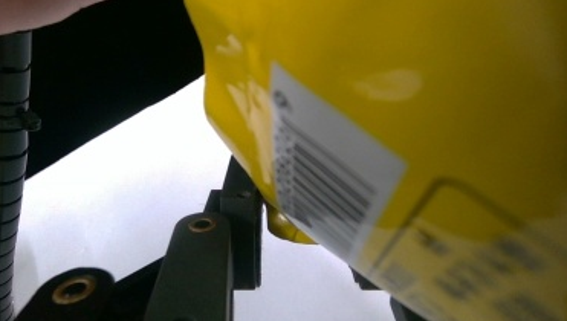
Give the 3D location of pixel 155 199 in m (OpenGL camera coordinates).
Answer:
(-0.114, -0.035, -0.292)

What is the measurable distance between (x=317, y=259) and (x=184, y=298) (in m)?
0.18

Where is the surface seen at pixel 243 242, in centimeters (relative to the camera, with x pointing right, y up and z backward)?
(-1.0, -2.1, -8.4)

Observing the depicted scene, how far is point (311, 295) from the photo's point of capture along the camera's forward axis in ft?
0.69

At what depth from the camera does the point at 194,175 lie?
0.30 metres

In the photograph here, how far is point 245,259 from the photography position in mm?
84

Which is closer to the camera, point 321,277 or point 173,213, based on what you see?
point 321,277

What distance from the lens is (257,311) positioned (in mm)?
209

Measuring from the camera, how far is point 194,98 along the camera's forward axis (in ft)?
1.26

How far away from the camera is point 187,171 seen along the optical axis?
30.6 cm

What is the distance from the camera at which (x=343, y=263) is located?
8.57 inches

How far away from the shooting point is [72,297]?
0.06 m

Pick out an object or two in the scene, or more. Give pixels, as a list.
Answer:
- bag [436,103]

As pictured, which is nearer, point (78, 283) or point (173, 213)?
point (78, 283)

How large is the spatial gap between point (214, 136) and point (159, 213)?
9.4cm

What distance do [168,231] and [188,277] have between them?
22.0 cm

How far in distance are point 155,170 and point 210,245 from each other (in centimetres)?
26.9

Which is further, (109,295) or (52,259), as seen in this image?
(52,259)
